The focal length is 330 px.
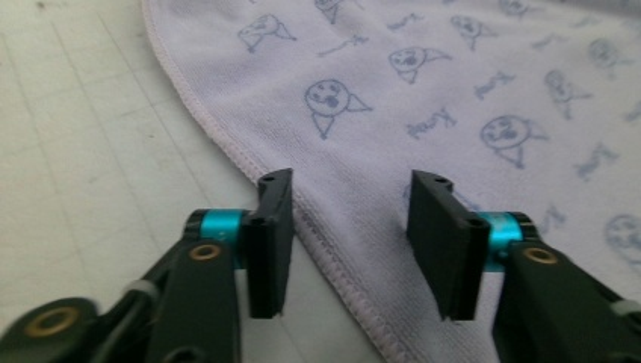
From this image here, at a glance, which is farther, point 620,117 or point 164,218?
point 620,117

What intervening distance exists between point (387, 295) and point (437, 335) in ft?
0.05

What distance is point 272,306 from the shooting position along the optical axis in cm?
7.2

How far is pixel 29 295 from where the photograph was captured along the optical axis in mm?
88

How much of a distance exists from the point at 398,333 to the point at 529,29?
0.20 metres

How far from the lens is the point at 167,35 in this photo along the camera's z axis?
0.15m

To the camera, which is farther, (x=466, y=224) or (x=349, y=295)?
(x=349, y=295)

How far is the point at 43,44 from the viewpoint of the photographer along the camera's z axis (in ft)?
0.47

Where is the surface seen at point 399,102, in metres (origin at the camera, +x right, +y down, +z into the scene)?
(0.034, -0.033, 0.139)

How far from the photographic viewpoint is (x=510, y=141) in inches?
5.21

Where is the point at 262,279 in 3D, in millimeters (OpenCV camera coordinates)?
(-12, 21, 71)

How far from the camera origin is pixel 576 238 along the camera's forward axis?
0.342 ft

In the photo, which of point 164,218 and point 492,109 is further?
point 492,109

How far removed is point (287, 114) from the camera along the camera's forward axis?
4.84 inches

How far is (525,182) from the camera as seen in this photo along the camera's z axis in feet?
0.39

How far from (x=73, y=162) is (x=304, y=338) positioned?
0.10 metres

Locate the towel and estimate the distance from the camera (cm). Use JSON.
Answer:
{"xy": [454, 91], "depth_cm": 15.1}

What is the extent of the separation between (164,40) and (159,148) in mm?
59
